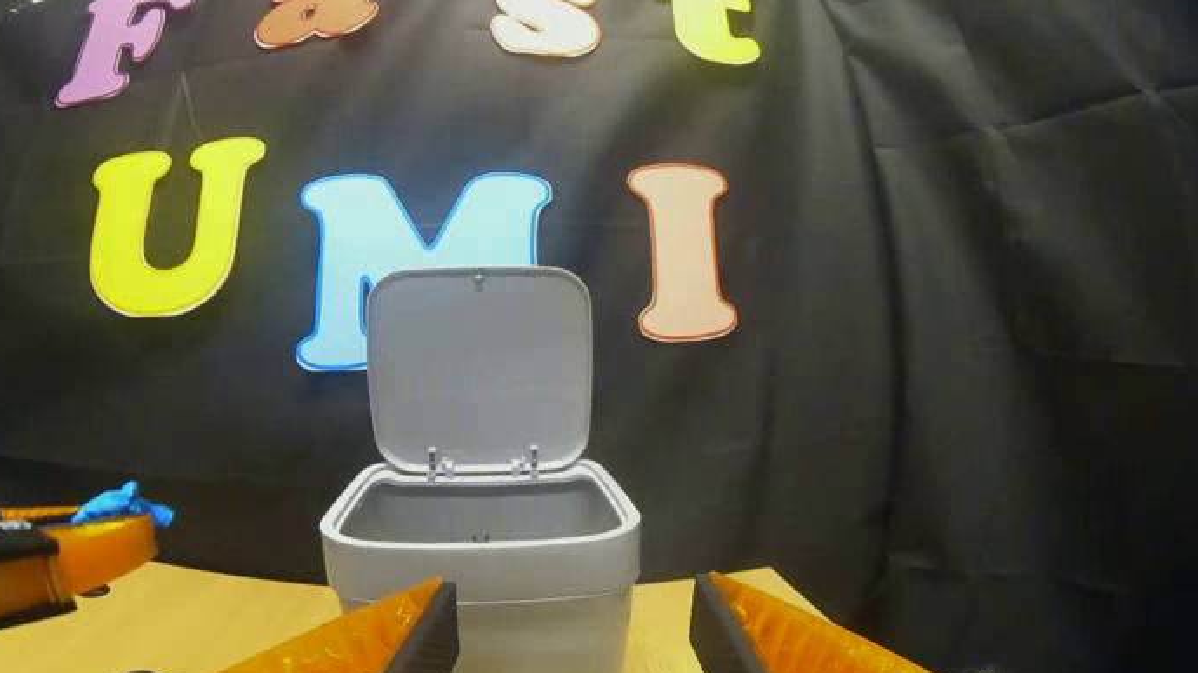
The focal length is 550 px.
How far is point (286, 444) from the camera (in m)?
0.658
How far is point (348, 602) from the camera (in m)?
0.277
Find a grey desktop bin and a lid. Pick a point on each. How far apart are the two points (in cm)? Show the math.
Grey desktop bin: pixel (485, 510), depth ≈ 47.3 cm
Lid: pixel (477, 331), depth ≈ 46.2 cm
Difference in the image plane ≈ 18.3 cm
Depth difference = 47.3 - 46.2 = 1.1 cm
Total distance = √(difference in the image plane² + depth difference²) = √(18.3² + 1.1²) = 18.3 cm
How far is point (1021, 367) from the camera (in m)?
0.604
